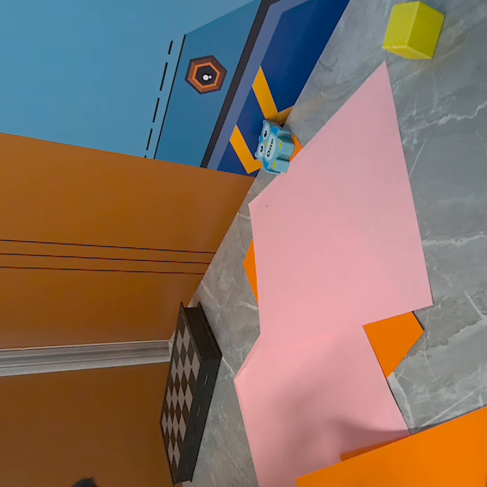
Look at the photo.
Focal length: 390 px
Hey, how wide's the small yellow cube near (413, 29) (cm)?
I'd estimate 3.9 centimeters.
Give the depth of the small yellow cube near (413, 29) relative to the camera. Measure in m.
Roughly 0.291 meters from the viewpoint.
